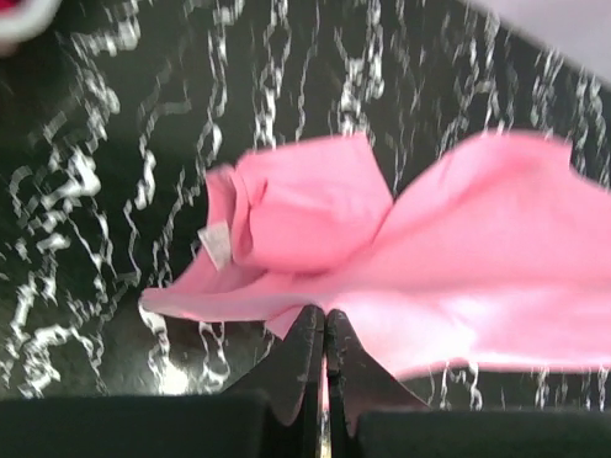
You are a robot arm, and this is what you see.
Please compute the straight-line distance between the surface at (184, 69) and the surface at (543, 397).

Around 24.1 in

What's the depth to the surface at (203, 131)?

Around 19.4 in

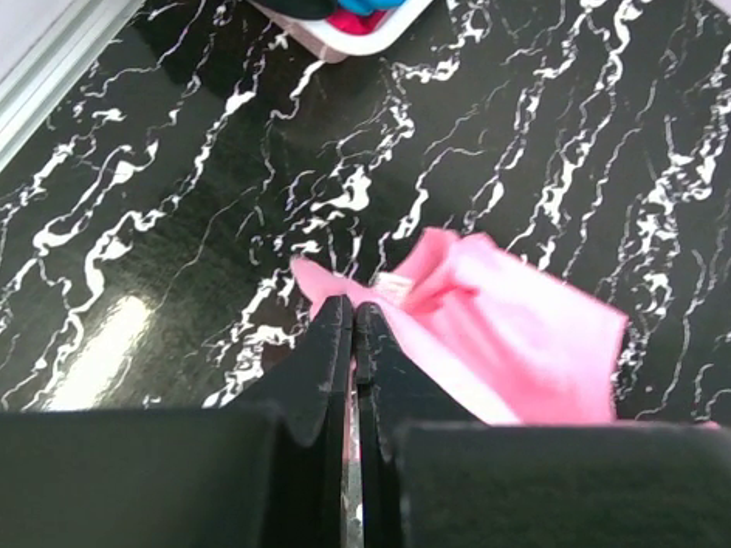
Please compute the straight-line distance between the surface at (561, 140) and the surface at (649, 226).

Around 4.8 in

What's the depth to the surface at (264, 191)?

Around 19.5 in

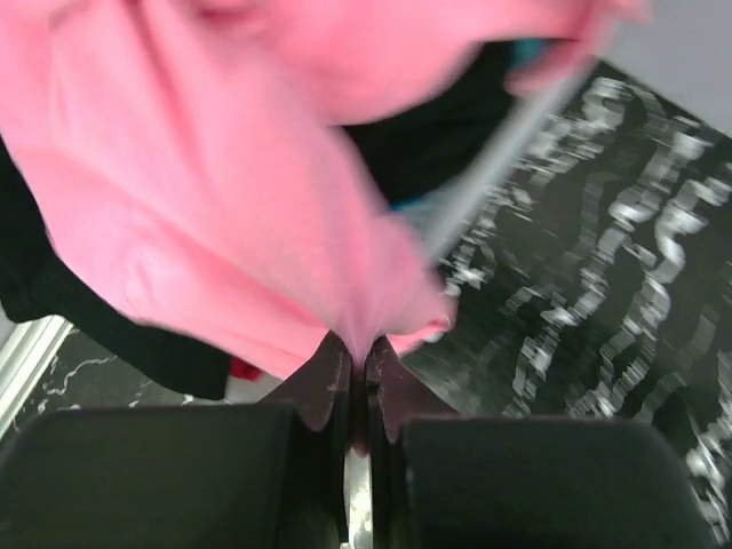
Please compute the straight-line distance between the surface at (284, 58) and the surface at (287, 239).

Around 3.6 in

What's the depth to the surface at (182, 95)?

Around 6.4 in

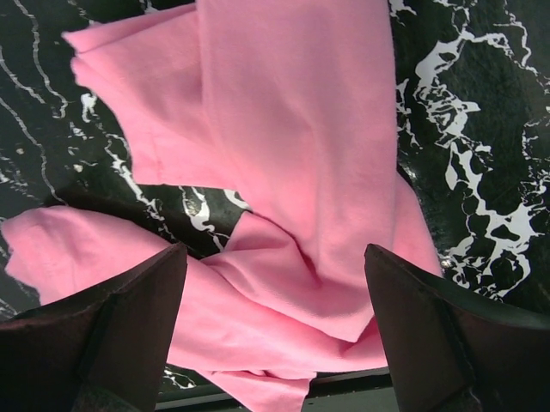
Please compute the straight-line distance between the surface at (90, 39) and the surface at (245, 117).

Around 3.1 in

What's the depth to the surface at (369, 227)?

Around 6.9 in

